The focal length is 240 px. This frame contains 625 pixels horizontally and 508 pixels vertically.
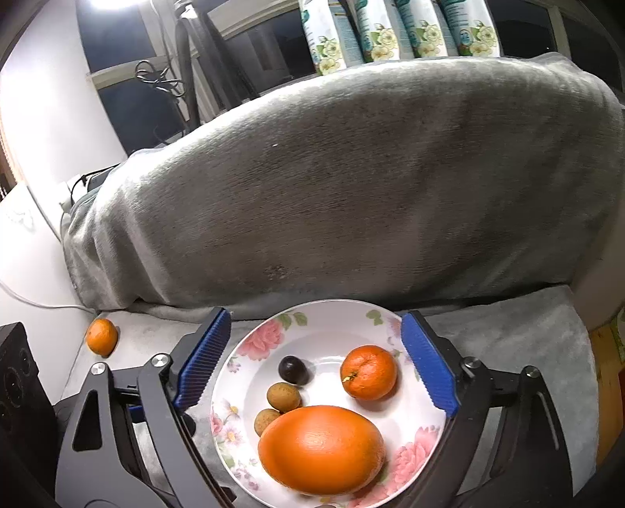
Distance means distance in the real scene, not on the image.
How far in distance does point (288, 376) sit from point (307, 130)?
6.89 inches

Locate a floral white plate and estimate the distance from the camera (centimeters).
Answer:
(324, 312), 20.1 centimeters

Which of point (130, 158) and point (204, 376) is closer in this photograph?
point (204, 376)

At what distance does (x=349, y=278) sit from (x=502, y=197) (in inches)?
5.08

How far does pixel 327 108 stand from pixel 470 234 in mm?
118

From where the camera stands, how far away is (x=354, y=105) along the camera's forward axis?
0.103 meters

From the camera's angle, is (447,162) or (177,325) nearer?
(447,162)

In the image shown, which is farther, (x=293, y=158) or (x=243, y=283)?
(x=243, y=283)

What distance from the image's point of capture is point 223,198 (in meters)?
0.152

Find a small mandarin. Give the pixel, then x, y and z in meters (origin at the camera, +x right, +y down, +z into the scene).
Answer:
(369,371), at (0.036, 0.082, 0.140)

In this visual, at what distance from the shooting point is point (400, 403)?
0.442 feet

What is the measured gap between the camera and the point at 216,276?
0.717 feet

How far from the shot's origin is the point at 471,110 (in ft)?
0.287

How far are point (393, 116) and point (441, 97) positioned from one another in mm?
28

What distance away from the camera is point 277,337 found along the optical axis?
202 millimetres

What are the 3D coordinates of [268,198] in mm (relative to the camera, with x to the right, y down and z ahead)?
(-29, -30, 148)

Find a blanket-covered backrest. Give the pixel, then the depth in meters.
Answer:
(351, 176), 0.129 meters

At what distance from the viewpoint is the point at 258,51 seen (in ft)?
2.349

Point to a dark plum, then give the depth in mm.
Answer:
(293, 369), 174 mm

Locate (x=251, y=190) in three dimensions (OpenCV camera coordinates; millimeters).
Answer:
(-39, -35, 146)

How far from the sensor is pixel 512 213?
0.117 m
